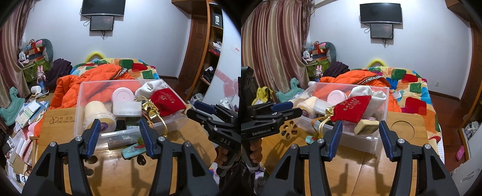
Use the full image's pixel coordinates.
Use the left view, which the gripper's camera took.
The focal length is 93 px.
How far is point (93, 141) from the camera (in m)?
0.078
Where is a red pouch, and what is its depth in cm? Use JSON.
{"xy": [167, 101], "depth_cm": 17.0}
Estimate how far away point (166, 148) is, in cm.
6.1
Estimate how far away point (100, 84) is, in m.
0.241
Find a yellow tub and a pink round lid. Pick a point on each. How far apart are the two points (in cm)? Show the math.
Yellow tub: at (98, 114), depth ≈ 15.7 cm
Pink round lid: at (122, 94), depth ≈ 23.5 cm
Difference across the image ≈ 5.9 cm
Depth difference = 23.5 - 15.7 = 7.8 cm
Distance = sqrt(difference across the image^2 + depth difference^2) = sqrt(5.9^2 + 7.8^2) = 9.8 cm
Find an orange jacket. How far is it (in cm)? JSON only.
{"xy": [71, 90], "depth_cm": 34.1}
